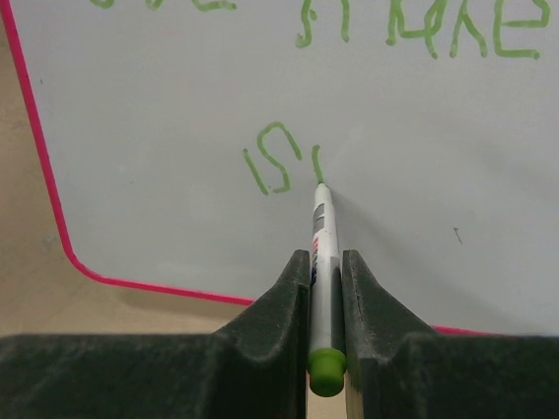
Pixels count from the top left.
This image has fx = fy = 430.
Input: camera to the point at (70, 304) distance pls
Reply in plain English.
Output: Seen from the camera, the point at (70, 304) lies at a depth of 32.0 centimeters.
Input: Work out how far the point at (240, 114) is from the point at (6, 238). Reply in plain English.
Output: From the point at (240, 114) to the point at (6, 238) it is 25.2 centimeters.
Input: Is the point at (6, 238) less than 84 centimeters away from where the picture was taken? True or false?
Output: True.
